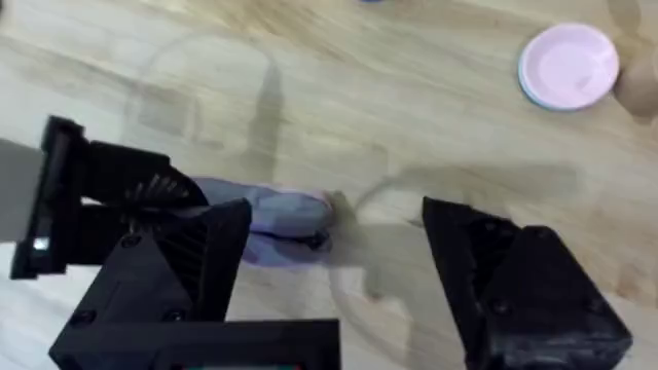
The pink disc at pixel (568, 64) is how far from the camera, in millimetres?

That's 349 mm.

Tell which is farther away: pixel (363, 317) or the bag at pixel (269, 217).

Pixel (363, 317), I'd say.

Using depth, how far is the bag at pixel (269, 217) from pixel (255, 284), in millimetres?

About 120 mm apart.

Pixel (345, 285) — depth, in millimetres?

Close to 379 mm.

